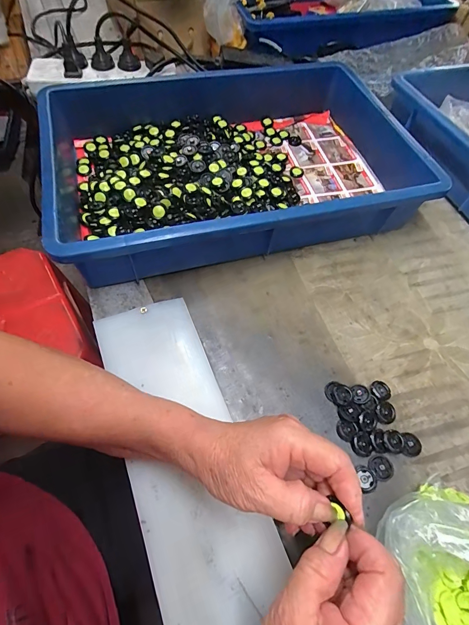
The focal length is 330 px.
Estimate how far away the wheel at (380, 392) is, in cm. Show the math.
Edges: (370, 391), (391, 391)
Real size ~ 2.0 cm
Apparent size = 391 - 370 = 21 px
Depth = focal length * real size / apparent size = 330 * 2.0 / 21 = 31.4 cm
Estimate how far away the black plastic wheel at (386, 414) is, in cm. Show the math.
Edges: (385, 401), (385, 424)
Real size ~ 2.2 cm
Apparent size = 424 - 401 = 23 px
Depth = focal length * real size / apparent size = 330 * 2.2 / 23 = 31.6 cm
